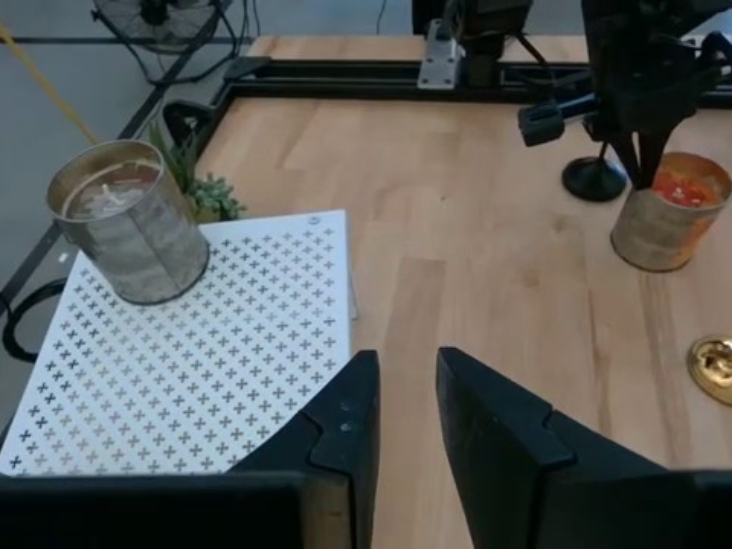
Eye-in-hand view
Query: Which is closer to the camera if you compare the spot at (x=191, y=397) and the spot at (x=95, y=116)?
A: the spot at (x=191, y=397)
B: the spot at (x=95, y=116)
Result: A
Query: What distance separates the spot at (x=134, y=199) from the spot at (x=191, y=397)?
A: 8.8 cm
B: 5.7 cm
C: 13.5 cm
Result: C
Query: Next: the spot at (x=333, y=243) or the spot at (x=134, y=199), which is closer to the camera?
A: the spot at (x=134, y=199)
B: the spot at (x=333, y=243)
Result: A
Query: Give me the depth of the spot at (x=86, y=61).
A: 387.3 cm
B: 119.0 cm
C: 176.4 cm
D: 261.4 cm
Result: D
